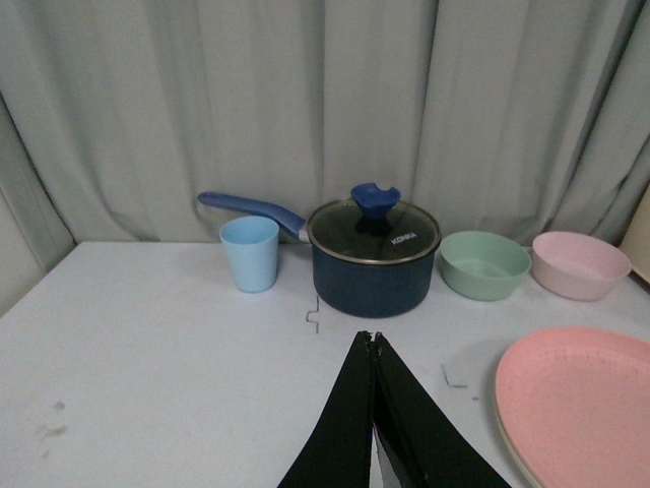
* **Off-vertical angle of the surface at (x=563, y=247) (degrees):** 26
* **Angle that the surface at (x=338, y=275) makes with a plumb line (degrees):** 5
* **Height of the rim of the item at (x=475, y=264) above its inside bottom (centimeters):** 4
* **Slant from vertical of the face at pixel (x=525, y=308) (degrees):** 90
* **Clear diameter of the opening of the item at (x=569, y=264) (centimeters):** 10
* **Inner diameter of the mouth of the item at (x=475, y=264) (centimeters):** 11
